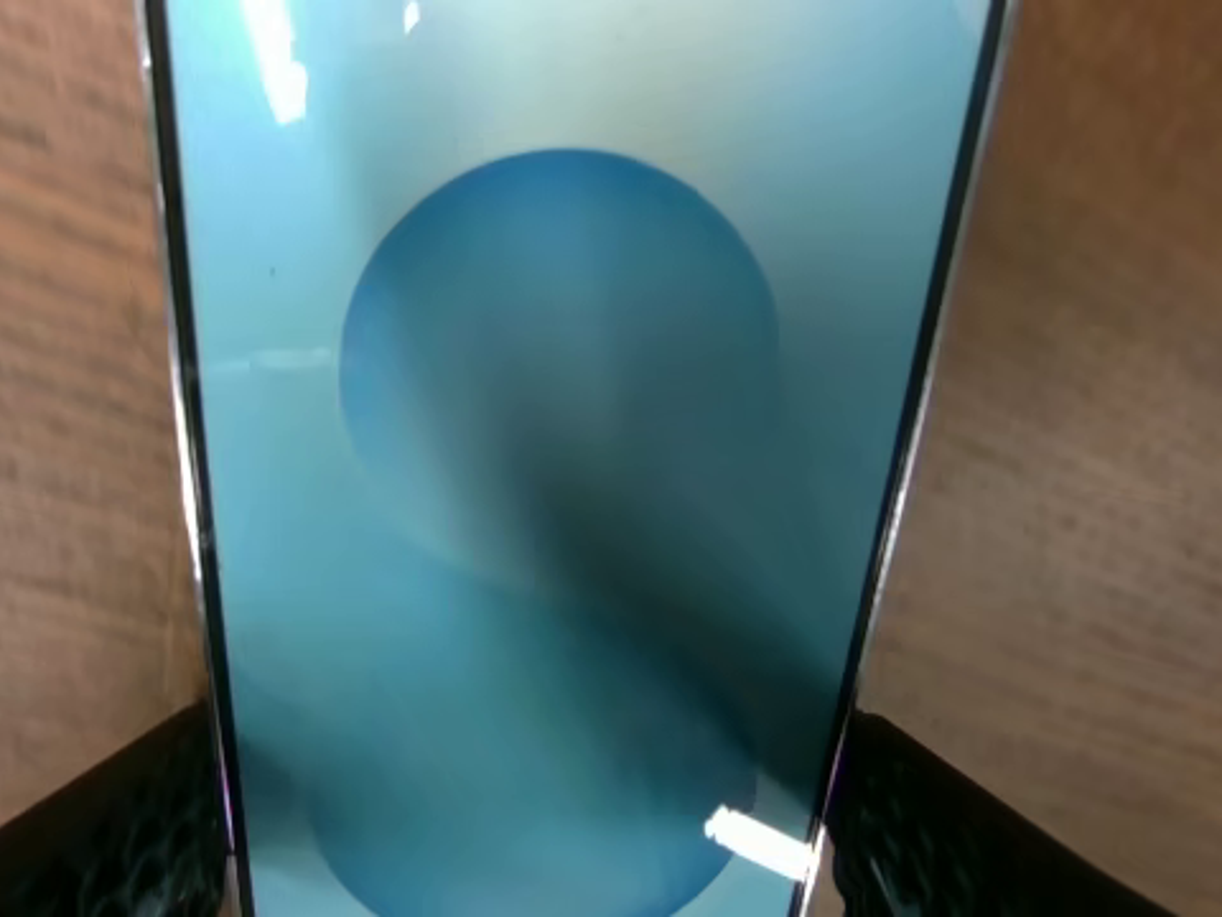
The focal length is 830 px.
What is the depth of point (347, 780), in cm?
9.1
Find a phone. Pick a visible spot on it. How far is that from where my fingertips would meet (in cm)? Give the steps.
Where the fingertips would meet: at (527, 753), depth ≈ 9.5 cm
Phone: at (561, 225), depth ≈ 7.4 cm
Forward = object depth − fingertip depth = 7.4 − 9.5 = -2.1 cm
Right of the fingertips ≈ 0.3 cm
Down from the fingertips ≈ -5.5 cm
Distance = √(forward² + right² + down²) = √((-2.1)² + 0.3² + (-5.5)²) = 5.9 cm
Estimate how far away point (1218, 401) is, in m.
0.100
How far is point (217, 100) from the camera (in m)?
0.069
